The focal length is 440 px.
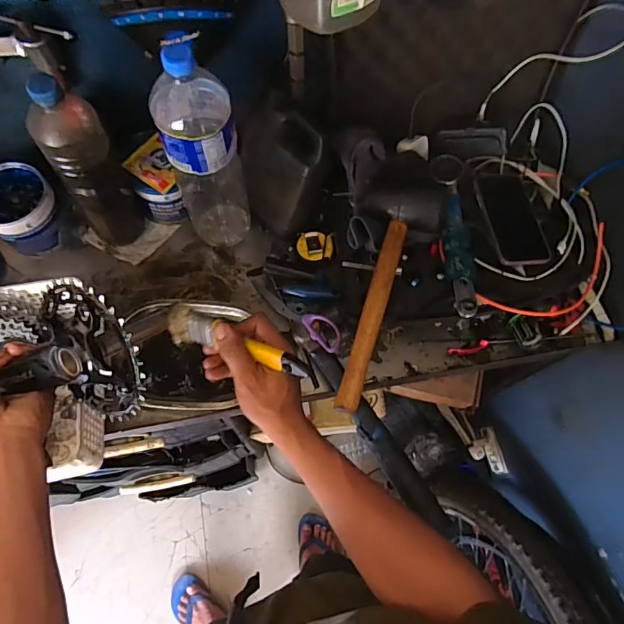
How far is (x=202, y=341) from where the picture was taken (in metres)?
0.482

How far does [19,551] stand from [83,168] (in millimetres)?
416

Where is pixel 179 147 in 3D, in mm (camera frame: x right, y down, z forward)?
(-147, -184, 503)

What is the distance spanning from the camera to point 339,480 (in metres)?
0.434

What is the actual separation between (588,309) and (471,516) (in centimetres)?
49.9

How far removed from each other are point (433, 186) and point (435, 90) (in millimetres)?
140

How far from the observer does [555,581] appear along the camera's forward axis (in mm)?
732

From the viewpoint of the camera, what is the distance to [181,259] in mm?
689

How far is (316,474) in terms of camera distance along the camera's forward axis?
437 millimetres

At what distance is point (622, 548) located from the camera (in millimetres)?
721

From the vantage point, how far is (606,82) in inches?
23.83

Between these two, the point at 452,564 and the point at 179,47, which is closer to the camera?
the point at 452,564

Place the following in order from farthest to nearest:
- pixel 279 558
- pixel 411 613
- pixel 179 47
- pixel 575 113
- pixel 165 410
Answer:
pixel 279 558, pixel 575 113, pixel 165 410, pixel 179 47, pixel 411 613

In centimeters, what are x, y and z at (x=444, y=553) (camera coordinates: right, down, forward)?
(11.9, 21.6, 38.9)

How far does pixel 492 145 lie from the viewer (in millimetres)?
655

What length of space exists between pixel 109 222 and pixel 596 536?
3.184 feet

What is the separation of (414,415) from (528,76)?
0.769 m

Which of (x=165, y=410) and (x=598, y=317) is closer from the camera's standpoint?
(x=165, y=410)

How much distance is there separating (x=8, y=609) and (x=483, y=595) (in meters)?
0.366

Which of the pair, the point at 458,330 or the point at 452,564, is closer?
the point at 452,564

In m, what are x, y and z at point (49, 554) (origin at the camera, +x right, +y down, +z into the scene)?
(-0.216, 0.200, 0.363)

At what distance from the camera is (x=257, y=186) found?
2.155ft

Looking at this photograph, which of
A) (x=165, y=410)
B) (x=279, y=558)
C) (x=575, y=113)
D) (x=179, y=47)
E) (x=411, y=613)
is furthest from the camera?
(x=279, y=558)
